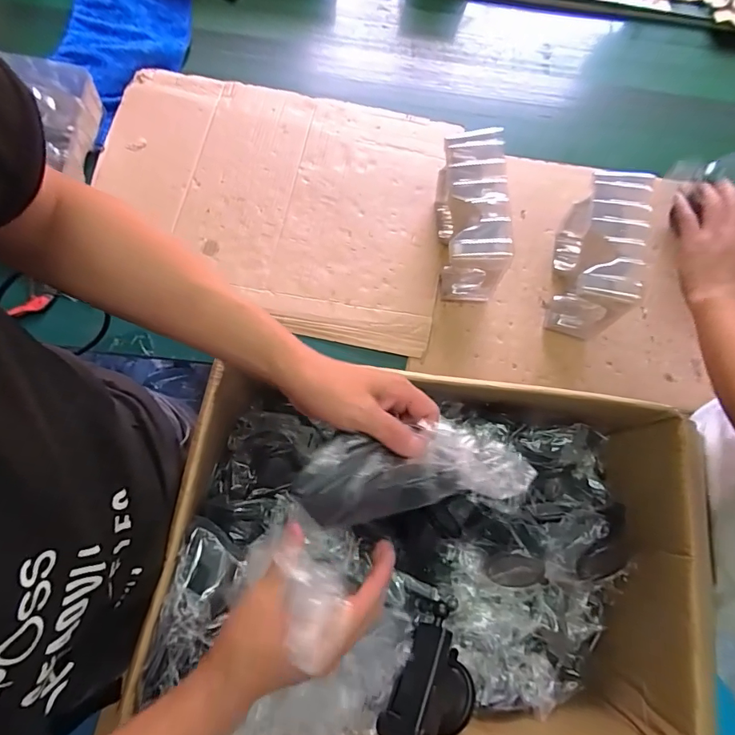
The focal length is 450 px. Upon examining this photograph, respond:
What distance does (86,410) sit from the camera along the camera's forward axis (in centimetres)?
32.8

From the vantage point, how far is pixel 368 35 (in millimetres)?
753

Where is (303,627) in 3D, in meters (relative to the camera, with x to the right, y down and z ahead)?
(-0.038, 0.154, 0.264)

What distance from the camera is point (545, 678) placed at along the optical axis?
46.9 cm

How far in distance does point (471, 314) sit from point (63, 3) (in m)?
0.879

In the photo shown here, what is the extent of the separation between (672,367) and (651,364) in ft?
0.086

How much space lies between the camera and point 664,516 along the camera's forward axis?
0.449m

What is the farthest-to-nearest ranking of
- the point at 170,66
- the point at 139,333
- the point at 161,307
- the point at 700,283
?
1. the point at 170,66
2. the point at 139,333
3. the point at 700,283
4. the point at 161,307

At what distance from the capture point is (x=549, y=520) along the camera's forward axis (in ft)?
1.670

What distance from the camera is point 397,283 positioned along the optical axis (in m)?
0.626

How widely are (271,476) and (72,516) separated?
0.787ft

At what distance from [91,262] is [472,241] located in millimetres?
373

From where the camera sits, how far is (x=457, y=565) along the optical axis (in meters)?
0.504

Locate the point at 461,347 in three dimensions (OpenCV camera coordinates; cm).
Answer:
(12.9, -2.7, 60.9)

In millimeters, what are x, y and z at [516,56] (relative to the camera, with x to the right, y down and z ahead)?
(244, -508, 728)

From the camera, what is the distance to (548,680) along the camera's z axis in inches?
18.42

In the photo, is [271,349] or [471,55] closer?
[271,349]

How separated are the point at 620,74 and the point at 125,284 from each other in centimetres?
83.8

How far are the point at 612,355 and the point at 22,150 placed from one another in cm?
65.2

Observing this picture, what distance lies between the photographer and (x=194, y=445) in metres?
0.416

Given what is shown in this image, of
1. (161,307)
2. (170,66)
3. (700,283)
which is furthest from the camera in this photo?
(170,66)

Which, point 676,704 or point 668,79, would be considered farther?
point 668,79
